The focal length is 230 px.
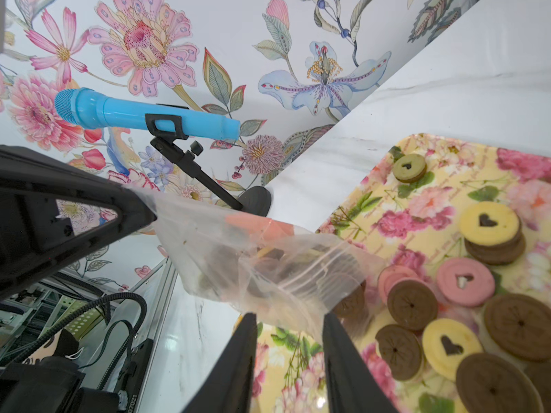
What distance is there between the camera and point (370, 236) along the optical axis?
8.69 inches

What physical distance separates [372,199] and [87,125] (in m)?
0.370

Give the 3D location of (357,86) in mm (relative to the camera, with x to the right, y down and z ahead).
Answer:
(156, -211, 419)

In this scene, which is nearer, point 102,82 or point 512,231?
point 512,231

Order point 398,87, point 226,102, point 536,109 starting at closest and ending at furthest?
1. point 536,109
2. point 398,87
3. point 226,102

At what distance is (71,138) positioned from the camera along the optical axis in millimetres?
439

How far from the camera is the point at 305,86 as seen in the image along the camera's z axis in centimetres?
41.6

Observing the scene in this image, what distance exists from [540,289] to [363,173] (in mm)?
181

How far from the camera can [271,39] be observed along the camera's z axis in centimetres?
37.5

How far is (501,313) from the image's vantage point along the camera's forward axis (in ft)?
0.403

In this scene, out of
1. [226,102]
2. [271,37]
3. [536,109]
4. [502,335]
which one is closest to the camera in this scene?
[502,335]

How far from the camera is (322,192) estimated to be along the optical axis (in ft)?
1.030

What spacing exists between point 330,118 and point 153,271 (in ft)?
1.824

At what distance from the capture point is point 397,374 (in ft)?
0.472

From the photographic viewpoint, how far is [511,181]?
0.159m

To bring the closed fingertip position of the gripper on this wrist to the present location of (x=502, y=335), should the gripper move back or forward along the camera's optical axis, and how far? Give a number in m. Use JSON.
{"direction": "forward", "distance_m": 0.022}

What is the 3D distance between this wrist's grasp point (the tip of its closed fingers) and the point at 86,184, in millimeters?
112

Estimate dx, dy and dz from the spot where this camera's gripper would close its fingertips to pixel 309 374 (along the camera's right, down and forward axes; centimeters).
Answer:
(2.1, 8.0, 9.5)

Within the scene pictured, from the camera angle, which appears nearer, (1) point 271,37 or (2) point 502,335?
(2) point 502,335

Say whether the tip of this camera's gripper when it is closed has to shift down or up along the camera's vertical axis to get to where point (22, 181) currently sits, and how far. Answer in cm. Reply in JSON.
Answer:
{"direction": "up", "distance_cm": 5.7}

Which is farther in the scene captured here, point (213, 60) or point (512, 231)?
point (213, 60)

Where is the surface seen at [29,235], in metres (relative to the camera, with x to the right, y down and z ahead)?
(-0.117, 0.013, 0.119)

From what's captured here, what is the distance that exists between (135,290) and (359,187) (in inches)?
24.71

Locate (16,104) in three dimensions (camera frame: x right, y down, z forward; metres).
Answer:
(-0.425, -0.158, 0.402)

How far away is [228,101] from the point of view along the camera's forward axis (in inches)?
16.64

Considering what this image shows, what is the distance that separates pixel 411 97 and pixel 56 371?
1.792 ft

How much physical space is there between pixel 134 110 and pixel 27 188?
9.40 inches
